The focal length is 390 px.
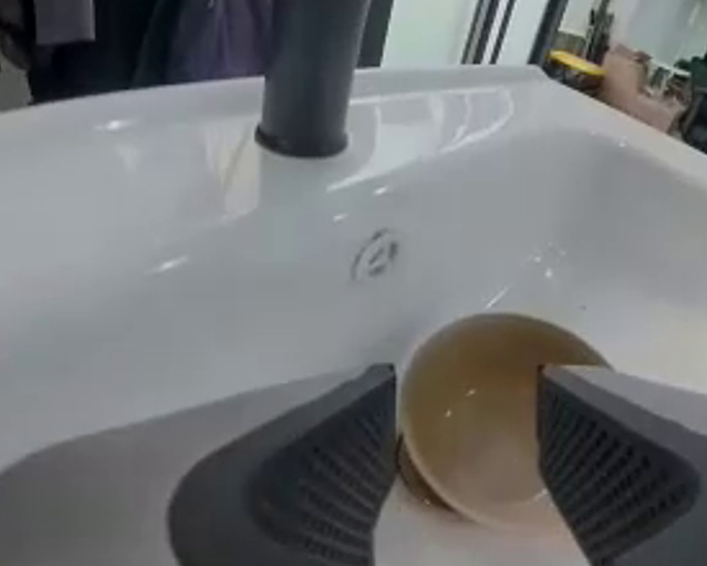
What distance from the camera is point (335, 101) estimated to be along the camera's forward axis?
0.527ft

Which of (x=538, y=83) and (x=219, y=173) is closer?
(x=219, y=173)

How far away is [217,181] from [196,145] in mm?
25

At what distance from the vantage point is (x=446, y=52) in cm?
172.4

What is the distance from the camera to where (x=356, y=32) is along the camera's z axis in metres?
0.141

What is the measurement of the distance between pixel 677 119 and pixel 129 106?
329.3cm

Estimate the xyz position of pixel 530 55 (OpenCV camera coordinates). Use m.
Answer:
(1.215, -1.597, 2.208)

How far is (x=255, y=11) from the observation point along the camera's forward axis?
1.609 feet

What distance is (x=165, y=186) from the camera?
5.75 inches

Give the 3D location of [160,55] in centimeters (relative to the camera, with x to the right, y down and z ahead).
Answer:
(-27.5, -28.3, 45.7)

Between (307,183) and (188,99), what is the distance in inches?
3.17

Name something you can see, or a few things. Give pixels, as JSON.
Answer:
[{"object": "bowl", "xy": [489, 418]}]

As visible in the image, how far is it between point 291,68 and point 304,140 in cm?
3.3

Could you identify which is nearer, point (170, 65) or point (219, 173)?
point (219, 173)

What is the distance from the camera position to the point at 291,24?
136 mm

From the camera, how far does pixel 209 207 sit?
145 millimetres

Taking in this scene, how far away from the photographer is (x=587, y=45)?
2558mm
